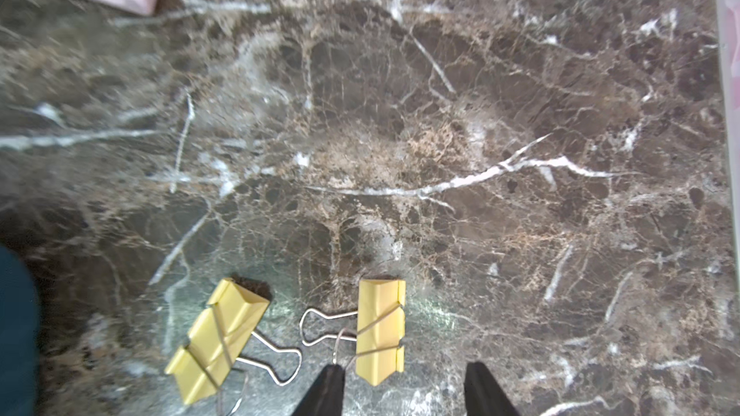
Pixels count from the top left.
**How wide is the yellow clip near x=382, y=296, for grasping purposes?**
0.028 metres

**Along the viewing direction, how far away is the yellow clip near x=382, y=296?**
0.160 metres

